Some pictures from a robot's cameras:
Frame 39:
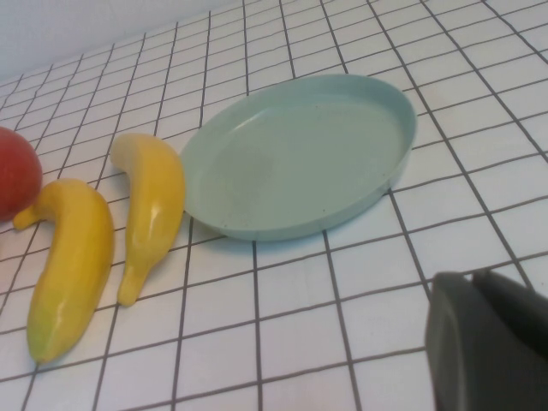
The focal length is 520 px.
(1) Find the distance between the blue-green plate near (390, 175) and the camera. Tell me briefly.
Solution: That's 14 in.
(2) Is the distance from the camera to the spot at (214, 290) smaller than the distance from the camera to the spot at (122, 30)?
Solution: yep
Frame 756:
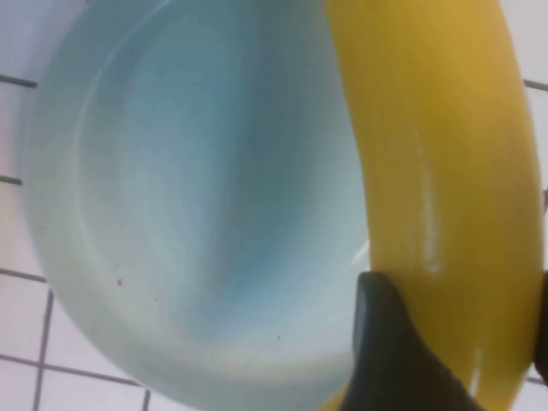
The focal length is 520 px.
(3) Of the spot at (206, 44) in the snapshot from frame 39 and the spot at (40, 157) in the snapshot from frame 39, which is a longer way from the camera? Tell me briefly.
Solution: The spot at (206, 44) in the snapshot from frame 39, it's more distant.
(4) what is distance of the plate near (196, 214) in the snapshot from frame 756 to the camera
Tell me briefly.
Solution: About 9 in from the camera.
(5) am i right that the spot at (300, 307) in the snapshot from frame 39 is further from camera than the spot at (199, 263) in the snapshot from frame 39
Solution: nope
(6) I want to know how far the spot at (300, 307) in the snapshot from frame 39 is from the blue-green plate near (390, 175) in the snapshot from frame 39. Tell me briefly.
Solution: I get 4 in.
